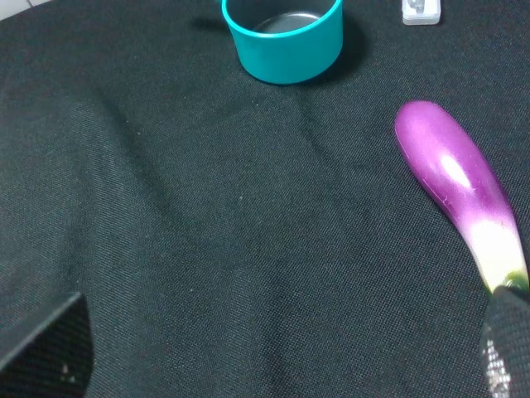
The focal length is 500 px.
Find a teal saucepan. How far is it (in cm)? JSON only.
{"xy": [286, 46], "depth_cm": 44.6}
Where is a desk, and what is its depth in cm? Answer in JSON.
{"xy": [166, 233], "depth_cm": 41.6}
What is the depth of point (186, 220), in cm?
42.2
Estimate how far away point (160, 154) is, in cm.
46.3
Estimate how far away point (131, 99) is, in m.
0.51
